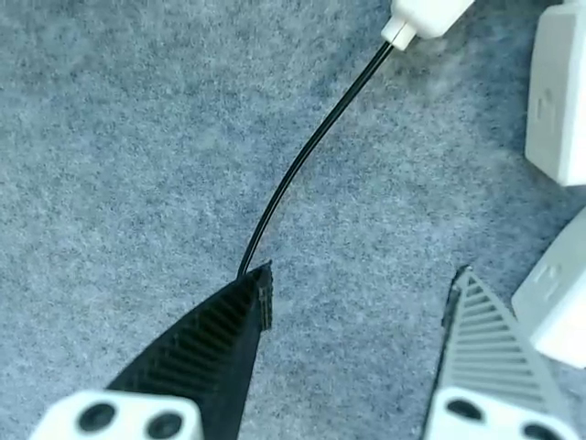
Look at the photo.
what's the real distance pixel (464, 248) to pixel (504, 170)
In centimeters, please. Estimated: 3.4 cm.
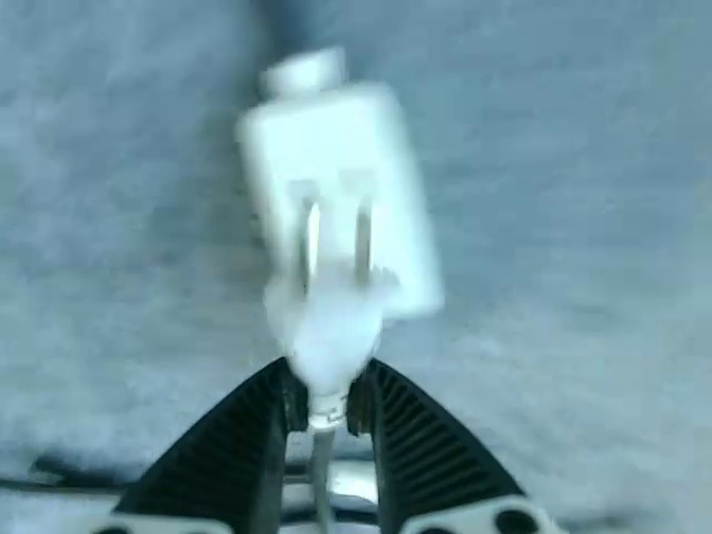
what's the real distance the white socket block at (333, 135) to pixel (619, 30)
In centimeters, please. Estimated: 6.9 cm.
